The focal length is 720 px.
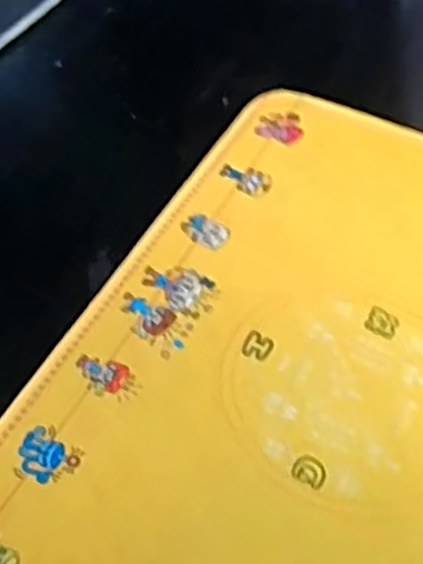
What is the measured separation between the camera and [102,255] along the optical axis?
2.701 ft

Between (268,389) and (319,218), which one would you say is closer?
(268,389)

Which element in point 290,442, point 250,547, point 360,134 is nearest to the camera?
point 250,547

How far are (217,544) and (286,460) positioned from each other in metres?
0.10

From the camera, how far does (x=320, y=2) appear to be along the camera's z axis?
4.186ft

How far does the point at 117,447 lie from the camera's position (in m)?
0.65

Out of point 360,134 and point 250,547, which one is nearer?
point 250,547

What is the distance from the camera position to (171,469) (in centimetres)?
64.5

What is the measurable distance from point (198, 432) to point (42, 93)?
1.795 feet

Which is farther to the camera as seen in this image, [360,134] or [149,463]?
[360,134]

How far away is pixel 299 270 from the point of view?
32.01 inches

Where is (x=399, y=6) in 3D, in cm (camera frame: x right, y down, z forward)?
(30.7, -46.3, 130.2)

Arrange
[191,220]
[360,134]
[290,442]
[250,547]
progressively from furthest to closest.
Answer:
[360,134], [191,220], [290,442], [250,547]

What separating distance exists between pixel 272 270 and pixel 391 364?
15.8cm

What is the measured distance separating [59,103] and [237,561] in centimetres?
64.3

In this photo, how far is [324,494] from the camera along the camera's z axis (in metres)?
0.65

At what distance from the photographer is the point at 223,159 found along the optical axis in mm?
908

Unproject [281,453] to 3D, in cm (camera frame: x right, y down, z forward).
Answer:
(6.1, 15.7, 66.7)

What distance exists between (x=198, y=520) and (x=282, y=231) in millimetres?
358

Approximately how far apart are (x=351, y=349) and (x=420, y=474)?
0.14 meters

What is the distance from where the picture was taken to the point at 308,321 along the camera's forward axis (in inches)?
30.21

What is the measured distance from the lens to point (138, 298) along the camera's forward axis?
757 millimetres

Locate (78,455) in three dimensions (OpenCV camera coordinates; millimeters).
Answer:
(-122, 159, 641)
